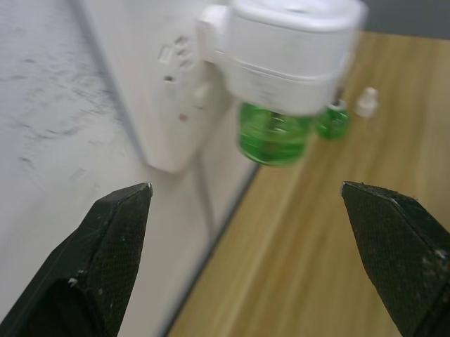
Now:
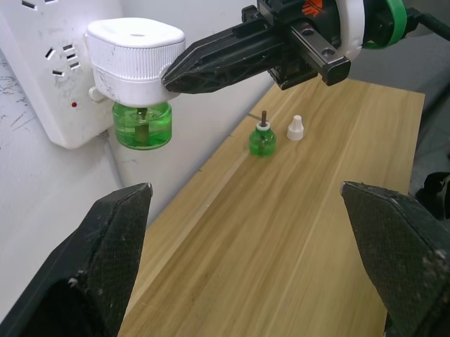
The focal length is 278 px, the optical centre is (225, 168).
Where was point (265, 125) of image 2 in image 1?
[338, 103]
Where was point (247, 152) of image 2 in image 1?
[315, 135]
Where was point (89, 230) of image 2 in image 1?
on the gripper
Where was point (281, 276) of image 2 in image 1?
hidden
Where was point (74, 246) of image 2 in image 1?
on the gripper
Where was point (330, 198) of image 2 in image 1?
[425, 184]
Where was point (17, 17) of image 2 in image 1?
[129, 4]
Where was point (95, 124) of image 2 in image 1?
[201, 137]
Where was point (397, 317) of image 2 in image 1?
on the gripper
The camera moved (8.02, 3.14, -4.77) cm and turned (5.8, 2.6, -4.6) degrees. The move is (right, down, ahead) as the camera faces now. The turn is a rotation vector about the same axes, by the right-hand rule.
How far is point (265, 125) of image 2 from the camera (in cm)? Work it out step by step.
Same point in image 1: (338, 103)
Lens distortion: small
With the camera's turn undone = (338, 103) rotated by (-5.8, -2.6, 4.6) degrees = (325, 141)
Parallax in x = 325 - 265 = 60 px
Pixels from centre = 325 - 225 = 100 px
Depth = (focal length * move right - pixels from centre * move ahead) / parallax = (278 * 8.02 - 100 * (-4.77)) / 60 = (2229.56 - (-477)) / 60 = 2706.56 / 60 = 45.1 cm
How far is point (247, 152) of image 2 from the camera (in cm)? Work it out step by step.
Same point in image 1: (315, 135)
Lens distortion: small
With the camera's turn undone = (315, 135) rotated by (-5.8, -2.6, 4.6) degrees = (302, 170)
Parallax in x = 302 - 247 = 55 px
Pixels from centre = 302 - 225 = 77 px
Depth = (focal length * move right - pixels from centre * move ahead) / parallax = (278 * 8.02 - 77 * (-4.77)) / 55 = (2229.56 - (-367.29)) / 55 = 2596.85 / 55 = 47.2 cm
